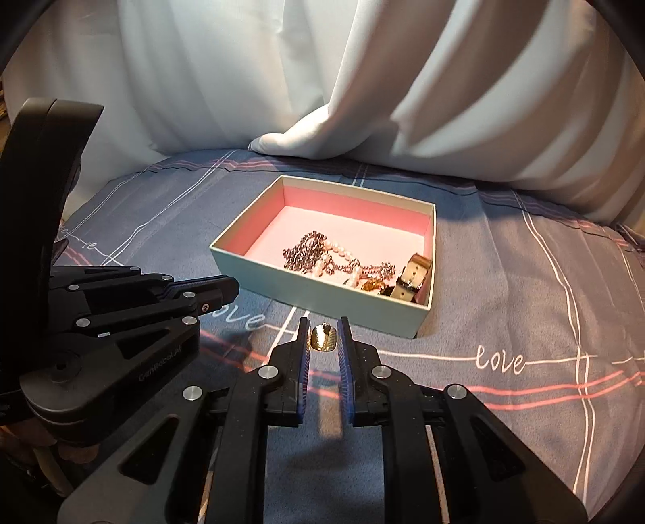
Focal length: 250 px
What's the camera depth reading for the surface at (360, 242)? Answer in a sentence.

The camera is 0.286 meters from the surface at (360, 242).

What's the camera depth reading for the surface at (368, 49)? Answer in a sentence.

The camera is 0.182 meters from the surface at (368, 49).

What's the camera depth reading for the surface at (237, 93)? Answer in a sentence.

The camera is 0.374 meters from the surface at (237, 93).

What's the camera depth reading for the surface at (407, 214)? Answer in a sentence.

The camera is 0.281 meters from the surface at (407, 214).

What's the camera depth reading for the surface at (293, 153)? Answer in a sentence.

The camera is 0.391 meters from the surface at (293, 153).

